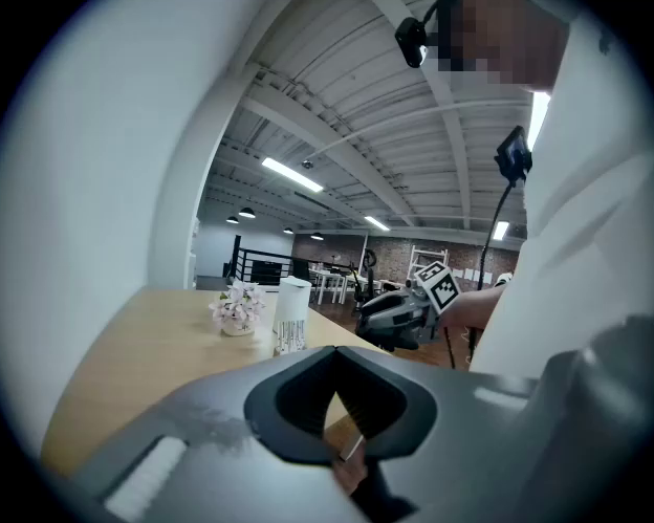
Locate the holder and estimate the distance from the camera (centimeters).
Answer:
(289, 332), 44.8 centimeters

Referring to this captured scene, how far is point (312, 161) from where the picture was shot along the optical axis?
2824 millimetres

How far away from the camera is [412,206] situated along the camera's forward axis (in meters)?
3.759

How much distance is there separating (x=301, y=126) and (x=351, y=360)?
2322 mm

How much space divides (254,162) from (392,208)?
329.8 centimetres

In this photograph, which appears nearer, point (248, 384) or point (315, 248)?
point (248, 384)

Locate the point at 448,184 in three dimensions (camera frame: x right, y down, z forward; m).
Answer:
(2.334, -1.496, 2.451)

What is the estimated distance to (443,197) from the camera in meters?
2.892

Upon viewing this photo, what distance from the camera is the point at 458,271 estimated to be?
11.549 ft

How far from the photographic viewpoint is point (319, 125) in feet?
5.750

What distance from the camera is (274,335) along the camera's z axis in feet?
1.857

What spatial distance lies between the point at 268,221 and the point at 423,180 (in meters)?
4.256

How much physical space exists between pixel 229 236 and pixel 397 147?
189.44 inches

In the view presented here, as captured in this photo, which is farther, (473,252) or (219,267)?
(219,267)

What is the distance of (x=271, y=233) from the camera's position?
470.4cm

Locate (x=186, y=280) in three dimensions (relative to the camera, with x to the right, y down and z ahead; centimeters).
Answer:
(-112.1, 14.5, 101.5)

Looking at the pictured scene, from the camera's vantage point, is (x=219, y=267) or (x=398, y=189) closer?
(x=398, y=189)

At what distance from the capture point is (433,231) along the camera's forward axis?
4.119 m
